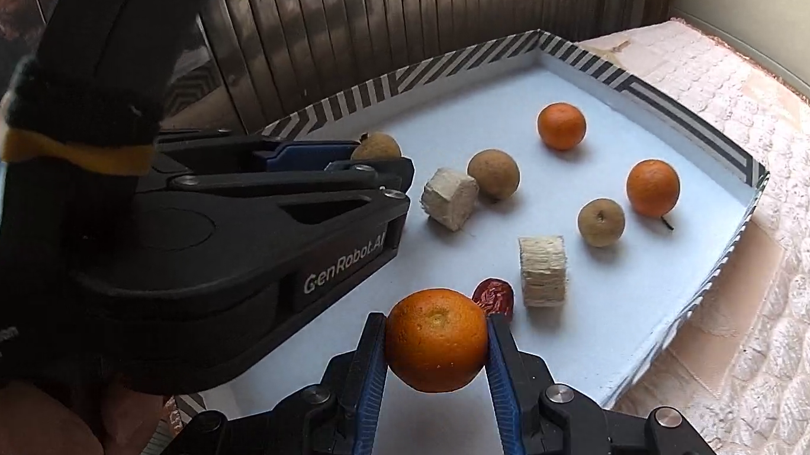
Toward the brown fruit located at (x=497, y=174), the orange located at (x=437, y=336) must move in the image in this vertical direction: up.
Pushing the orange located at (x=437, y=336) to the brown fruit located at (x=497, y=174) moves it, in depth from the camera, farther
